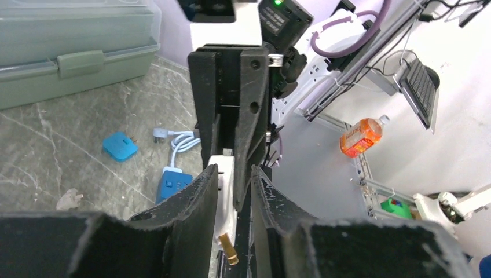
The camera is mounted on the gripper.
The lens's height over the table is 0.545m.
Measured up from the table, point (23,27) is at 0.193m.
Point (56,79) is 0.072m above the table.
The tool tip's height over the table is 0.428m.
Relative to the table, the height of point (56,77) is 0.078m.
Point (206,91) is 0.413m above the table.
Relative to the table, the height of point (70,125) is 0.000m.
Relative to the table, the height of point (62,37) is 0.168m.
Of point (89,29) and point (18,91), point (89,29) is higher.
